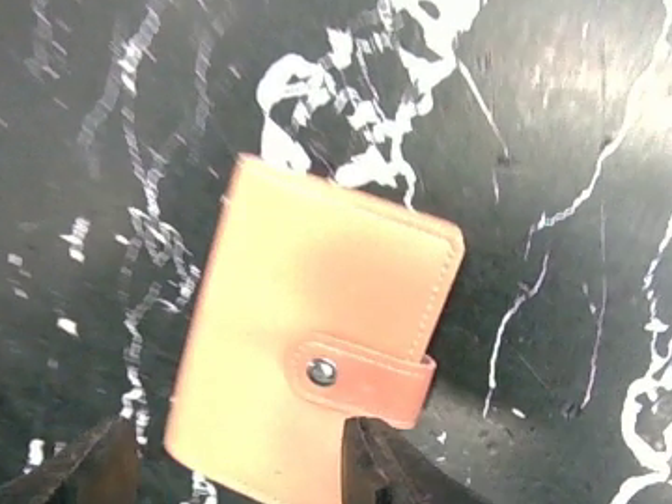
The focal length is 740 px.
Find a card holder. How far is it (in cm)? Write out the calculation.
Location: (327, 279)
Edges: (259, 500), (359, 191)
Span in pixels = sqrt((359 - 259)^2 + (500 - 191)^2) = 325 px
Actual span: about 10.5 cm
Depth = focal length * actual span / span in pixels = 740 * 10.5 / 325 = 23.9 cm
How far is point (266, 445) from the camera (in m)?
0.240
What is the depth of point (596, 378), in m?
0.220
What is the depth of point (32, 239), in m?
0.284
